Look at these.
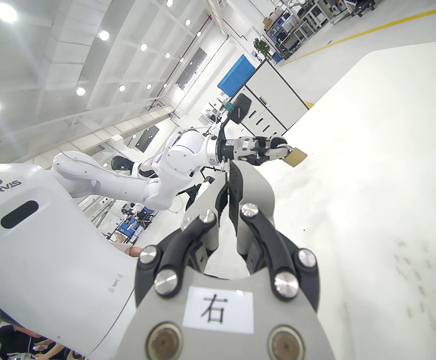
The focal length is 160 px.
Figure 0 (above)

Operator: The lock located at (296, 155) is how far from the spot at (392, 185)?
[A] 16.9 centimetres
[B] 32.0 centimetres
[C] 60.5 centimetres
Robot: A
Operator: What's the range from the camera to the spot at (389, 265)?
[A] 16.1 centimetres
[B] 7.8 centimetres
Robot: A
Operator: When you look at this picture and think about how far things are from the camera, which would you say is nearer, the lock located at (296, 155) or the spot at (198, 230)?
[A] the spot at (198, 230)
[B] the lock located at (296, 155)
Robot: A
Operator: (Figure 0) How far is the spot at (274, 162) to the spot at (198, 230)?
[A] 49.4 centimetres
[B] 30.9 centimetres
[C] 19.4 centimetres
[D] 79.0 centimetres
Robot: A
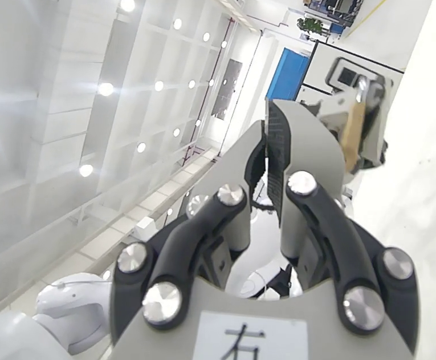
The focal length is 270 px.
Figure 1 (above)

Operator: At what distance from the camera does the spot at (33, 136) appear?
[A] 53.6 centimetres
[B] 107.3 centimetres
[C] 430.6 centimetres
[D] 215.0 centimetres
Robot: C
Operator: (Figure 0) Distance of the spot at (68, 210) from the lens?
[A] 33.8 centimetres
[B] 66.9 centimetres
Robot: A
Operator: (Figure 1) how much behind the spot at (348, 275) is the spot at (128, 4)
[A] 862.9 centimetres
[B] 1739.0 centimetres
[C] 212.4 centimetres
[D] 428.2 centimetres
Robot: D
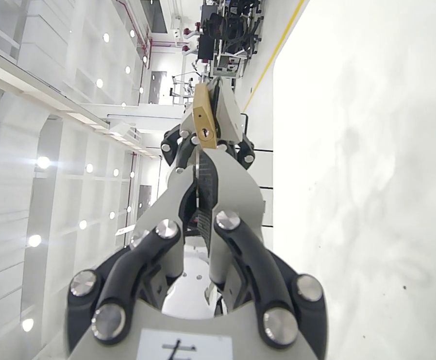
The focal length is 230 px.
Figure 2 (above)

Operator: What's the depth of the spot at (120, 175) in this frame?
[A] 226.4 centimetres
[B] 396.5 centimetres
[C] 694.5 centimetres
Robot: C
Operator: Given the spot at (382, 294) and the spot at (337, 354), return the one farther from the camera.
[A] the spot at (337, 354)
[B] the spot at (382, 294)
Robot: A
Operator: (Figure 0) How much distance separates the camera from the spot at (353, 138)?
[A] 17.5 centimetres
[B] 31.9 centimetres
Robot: B
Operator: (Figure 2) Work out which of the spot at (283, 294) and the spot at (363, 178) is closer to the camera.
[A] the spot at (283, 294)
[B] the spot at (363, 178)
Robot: A
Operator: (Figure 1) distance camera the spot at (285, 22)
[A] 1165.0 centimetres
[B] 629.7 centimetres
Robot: B
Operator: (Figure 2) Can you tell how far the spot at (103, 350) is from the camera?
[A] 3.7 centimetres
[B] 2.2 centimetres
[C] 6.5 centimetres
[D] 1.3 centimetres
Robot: C
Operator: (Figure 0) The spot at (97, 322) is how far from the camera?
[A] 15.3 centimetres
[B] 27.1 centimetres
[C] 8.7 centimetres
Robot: B
